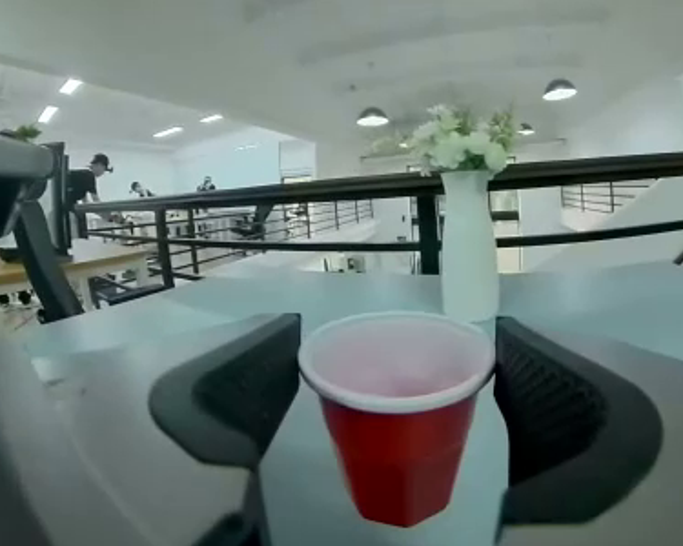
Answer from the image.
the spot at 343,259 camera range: 8.385 m
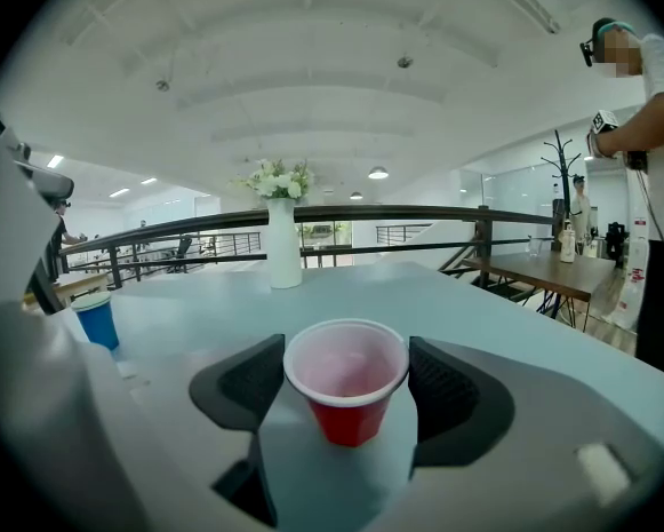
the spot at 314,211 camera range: 0.845 m
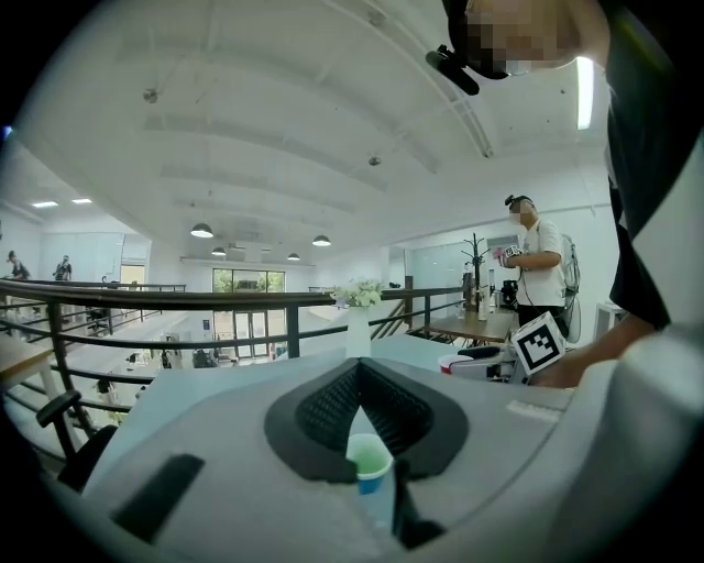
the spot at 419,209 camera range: 3.514 m
